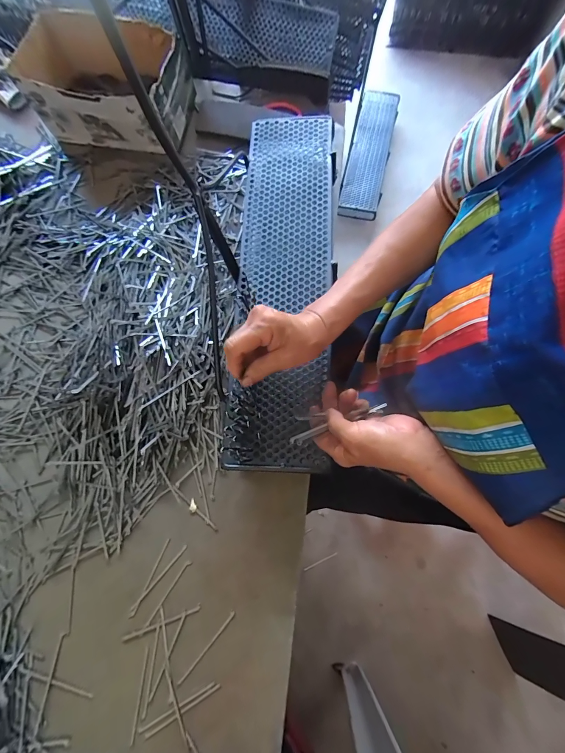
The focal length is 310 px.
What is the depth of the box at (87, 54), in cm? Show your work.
Edges: (10, 77), (192, 77)
Actual size ≈ 35.6 cm
Size in pixels = 192 - 10 = 182 px
Depth = focal length × actual size / size in pixels = 310 × 35.6 / 182 = 60.6 cm
